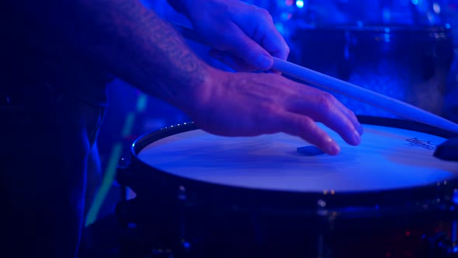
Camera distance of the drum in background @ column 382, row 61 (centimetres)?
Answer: 124
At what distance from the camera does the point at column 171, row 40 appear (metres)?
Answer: 0.73
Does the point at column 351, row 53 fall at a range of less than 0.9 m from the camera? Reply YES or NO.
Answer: NO.
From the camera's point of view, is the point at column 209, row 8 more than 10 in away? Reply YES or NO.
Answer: YES.
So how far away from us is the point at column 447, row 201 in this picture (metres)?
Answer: 0.64
